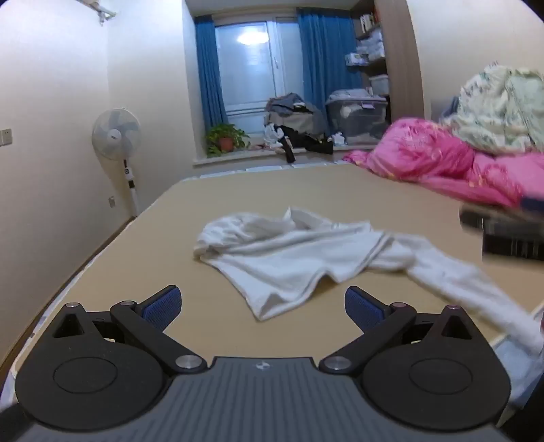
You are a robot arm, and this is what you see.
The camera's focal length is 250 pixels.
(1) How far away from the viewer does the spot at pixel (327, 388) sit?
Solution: Close to 0.05 metres.
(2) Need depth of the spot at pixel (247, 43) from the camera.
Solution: 2.41 metres.
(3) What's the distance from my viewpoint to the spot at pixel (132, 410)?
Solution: 0.04 metres, roughly.
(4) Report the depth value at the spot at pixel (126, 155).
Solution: 1.87 metres or so.
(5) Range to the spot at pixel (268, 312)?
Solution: The spot at pixel (268, 312) sits about 0.41 metres away.
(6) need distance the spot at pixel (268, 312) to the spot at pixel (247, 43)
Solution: Approximately 3.06 metres.
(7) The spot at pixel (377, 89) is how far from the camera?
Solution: Close to 2.29 metres.
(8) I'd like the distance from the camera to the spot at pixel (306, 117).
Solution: 2.32 metres or so.
